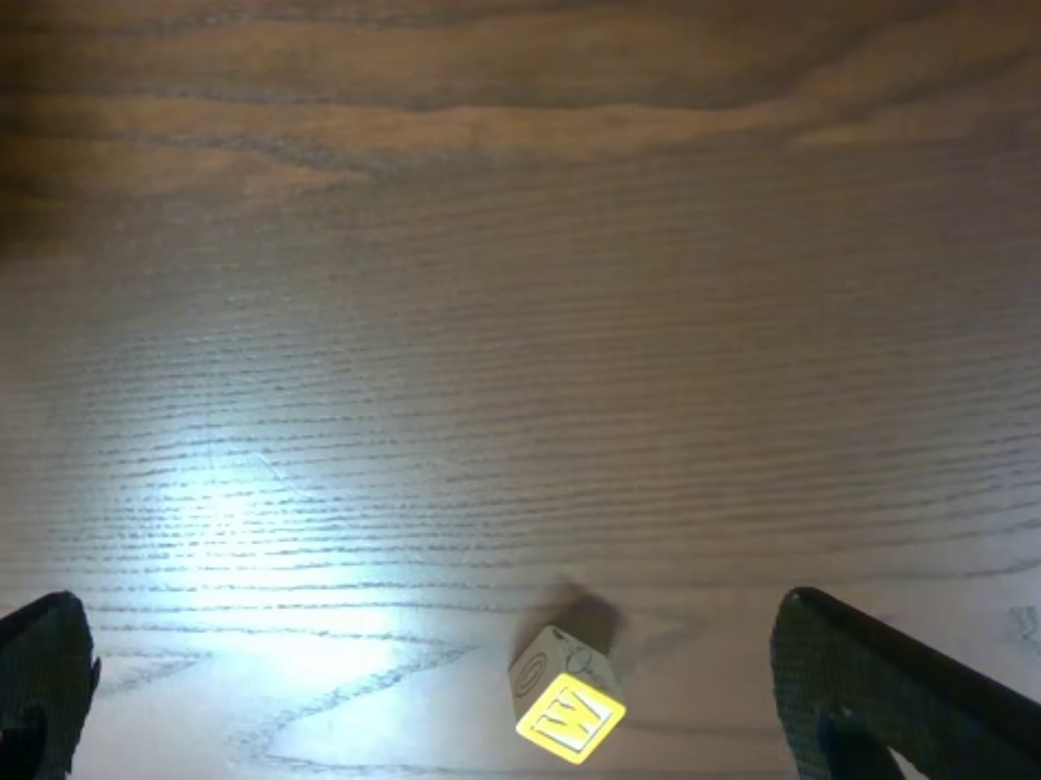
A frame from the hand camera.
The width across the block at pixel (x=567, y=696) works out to 4 centimetres.
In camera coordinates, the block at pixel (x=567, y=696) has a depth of 25 centimetres.
